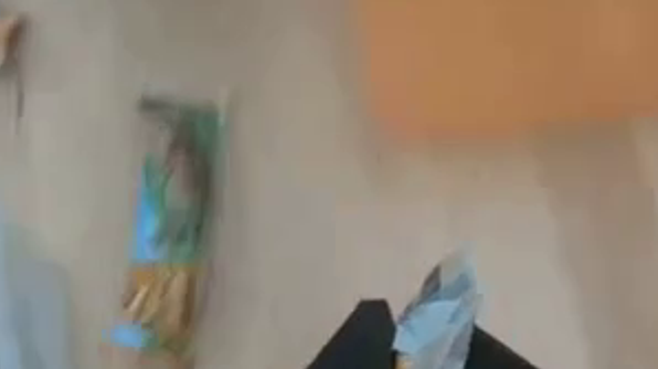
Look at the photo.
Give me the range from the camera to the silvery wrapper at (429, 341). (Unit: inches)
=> 3.4 in
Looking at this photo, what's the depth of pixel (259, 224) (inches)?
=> 13.2 in
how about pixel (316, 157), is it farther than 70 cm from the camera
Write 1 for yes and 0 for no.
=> 0
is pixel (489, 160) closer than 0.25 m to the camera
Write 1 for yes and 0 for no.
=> 0
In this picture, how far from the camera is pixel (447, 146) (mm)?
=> 344 mm
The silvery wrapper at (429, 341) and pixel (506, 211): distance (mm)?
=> 257 mm
